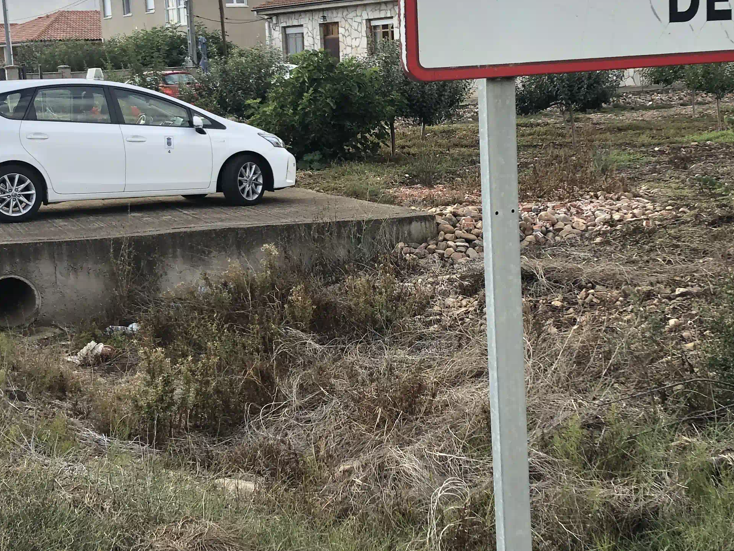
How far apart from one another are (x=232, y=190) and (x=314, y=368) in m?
6.08

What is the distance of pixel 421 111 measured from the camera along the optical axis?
74.1 feet

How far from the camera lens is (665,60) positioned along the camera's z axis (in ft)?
7.61

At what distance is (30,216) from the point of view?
12140 mm

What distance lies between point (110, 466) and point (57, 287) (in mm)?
5453

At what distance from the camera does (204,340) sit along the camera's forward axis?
8282 millimetres

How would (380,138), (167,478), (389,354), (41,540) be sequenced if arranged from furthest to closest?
(380,138)
(389,354)
(167,478)
(41,540)

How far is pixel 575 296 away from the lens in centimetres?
872

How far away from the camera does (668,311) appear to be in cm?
769

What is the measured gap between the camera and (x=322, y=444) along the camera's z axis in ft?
19.7

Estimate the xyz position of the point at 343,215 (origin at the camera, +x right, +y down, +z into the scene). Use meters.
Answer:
(-0.25, -0.63, 12.03)

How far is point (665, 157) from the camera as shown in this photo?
684 inches

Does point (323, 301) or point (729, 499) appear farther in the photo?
point (323, 301)

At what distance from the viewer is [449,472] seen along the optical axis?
534 centimetres

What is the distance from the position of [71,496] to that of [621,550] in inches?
85.1

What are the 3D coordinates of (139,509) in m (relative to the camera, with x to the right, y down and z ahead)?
(-0.87, 0.90, 4.40)

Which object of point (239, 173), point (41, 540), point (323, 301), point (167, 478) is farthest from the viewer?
point (239, 173)

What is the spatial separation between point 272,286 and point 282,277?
52 cm

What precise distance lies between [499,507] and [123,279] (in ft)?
28.4

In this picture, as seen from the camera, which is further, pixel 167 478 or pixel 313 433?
pixel 313 433

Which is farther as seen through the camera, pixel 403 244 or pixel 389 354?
pixel 403 244

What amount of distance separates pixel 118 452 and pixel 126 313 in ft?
15.0

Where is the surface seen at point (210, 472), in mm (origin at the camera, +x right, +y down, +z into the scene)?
(-798, 1009, 5869)
